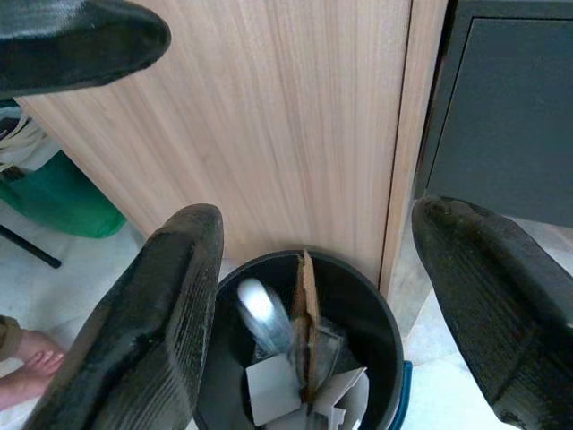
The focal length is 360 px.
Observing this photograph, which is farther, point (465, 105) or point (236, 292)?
point (236, 292)

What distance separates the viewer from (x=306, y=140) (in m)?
0.389

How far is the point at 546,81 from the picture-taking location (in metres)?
0.405

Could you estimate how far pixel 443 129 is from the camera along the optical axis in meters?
0.506

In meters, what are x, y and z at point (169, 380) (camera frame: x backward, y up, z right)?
(-0.060, -0.028, -0.019)

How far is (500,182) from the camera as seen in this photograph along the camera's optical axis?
1.813ft

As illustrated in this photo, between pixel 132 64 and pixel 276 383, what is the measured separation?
614 mm

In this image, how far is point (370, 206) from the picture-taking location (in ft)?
1.465

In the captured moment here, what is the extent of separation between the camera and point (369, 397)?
49.7 cm

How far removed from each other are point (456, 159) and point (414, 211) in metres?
0.500

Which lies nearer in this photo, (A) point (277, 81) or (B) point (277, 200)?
(A) point (277, 81)

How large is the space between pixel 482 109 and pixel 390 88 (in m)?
0.239

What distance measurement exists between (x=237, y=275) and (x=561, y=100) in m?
0.473

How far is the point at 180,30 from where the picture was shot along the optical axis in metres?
0.329

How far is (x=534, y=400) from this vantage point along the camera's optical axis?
59 mm

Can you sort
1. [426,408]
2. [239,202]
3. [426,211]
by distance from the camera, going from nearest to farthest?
[426,211] < [239,202] < [426,408]

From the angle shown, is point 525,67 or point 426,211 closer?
point 426,211

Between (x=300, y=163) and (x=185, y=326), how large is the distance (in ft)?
1.226

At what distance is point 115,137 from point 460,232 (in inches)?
21.80

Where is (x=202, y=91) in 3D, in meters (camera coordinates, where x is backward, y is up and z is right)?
(-0.389, 0.127, -0.085)

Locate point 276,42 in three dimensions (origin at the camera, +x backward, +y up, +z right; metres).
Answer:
(-0.301, 0.139, -0.005)

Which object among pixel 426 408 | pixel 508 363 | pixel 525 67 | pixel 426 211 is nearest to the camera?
pixel 508 363

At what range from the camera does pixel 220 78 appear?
0.362m
